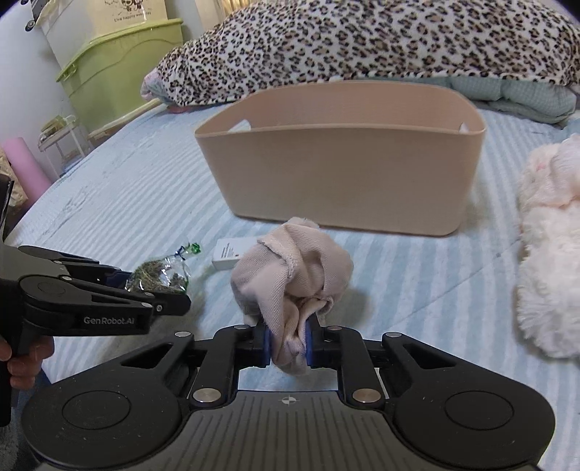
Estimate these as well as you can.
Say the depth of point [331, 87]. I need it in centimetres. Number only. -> 33.5
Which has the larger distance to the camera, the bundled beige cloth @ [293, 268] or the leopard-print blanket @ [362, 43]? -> leopard-print blanket
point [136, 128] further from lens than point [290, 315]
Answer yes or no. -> yes
